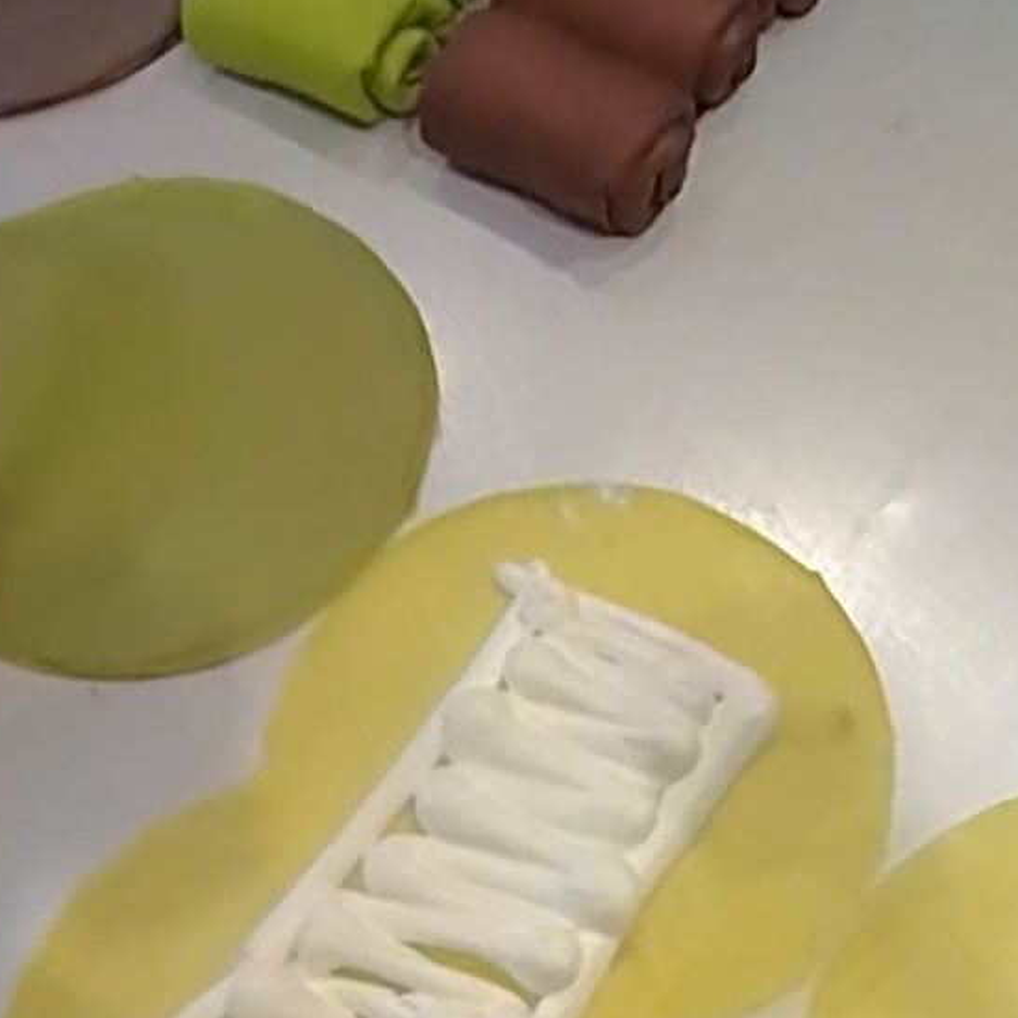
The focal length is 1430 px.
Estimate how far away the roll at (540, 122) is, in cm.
57.0
